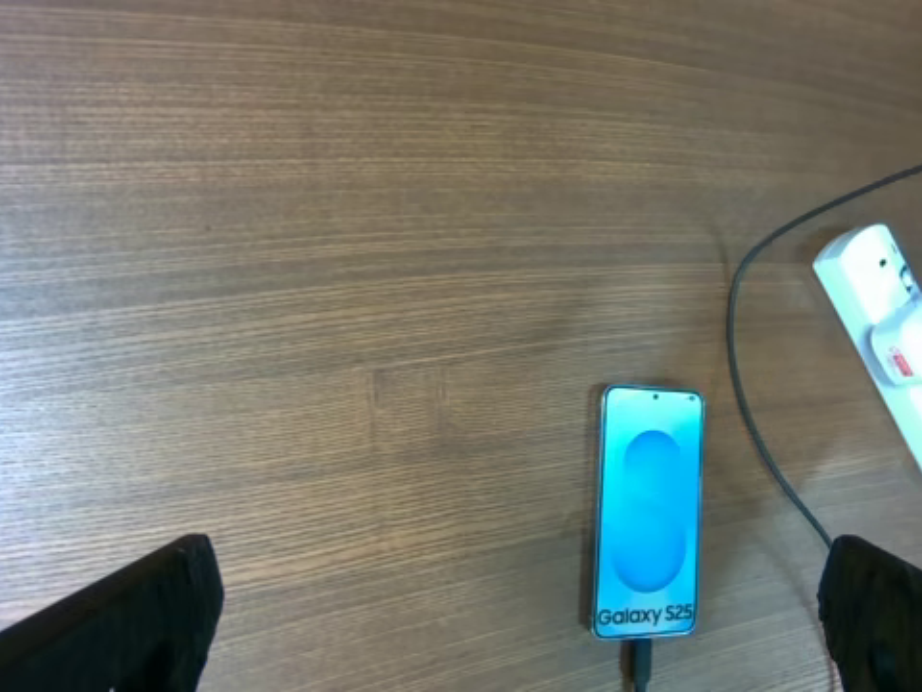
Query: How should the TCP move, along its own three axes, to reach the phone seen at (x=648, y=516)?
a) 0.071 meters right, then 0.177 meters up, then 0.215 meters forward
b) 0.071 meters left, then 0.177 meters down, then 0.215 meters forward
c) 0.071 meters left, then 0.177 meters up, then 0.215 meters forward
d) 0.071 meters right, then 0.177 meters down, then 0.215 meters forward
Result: d
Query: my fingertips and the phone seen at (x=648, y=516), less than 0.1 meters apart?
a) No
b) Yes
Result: a
